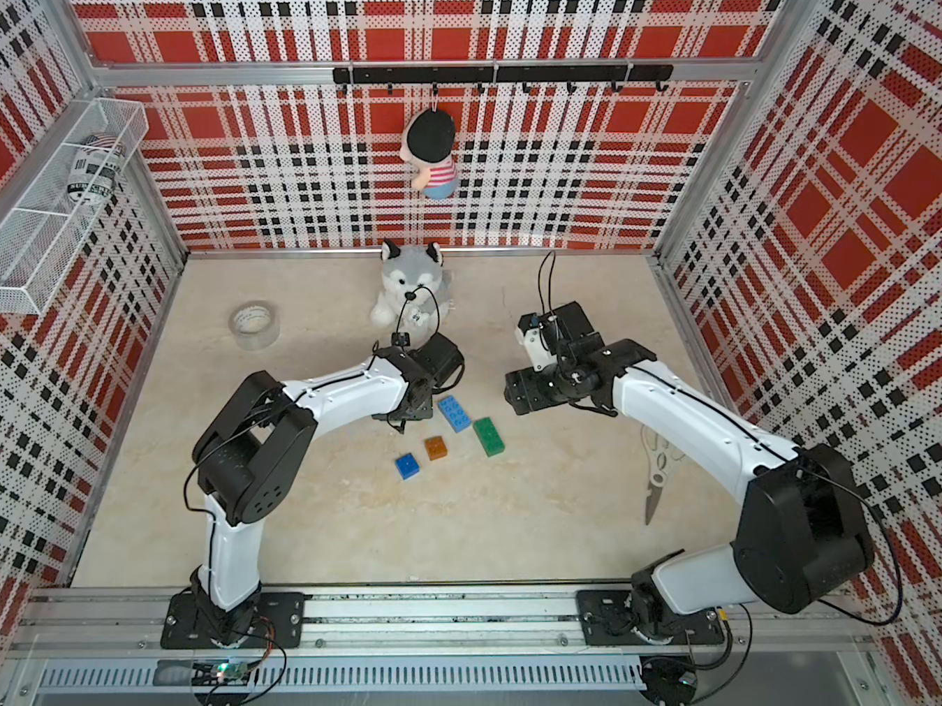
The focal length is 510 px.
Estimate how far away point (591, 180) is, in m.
1.14
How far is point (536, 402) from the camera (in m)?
0.78
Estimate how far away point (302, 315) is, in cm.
111.7
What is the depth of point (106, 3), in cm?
83.6
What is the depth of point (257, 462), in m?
0.50
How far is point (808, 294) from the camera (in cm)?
84.0
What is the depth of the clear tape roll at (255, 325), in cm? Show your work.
Edges: (236, 306), (274, 344)
True size ≈ 11.7 cm
Size in pixels = √((274 − 236)² + (344 − 306)²) = 54 px
Distance from the camera = focal length × true size / size in pixels = 510 × 11.7 / 54 = 110.5 cm
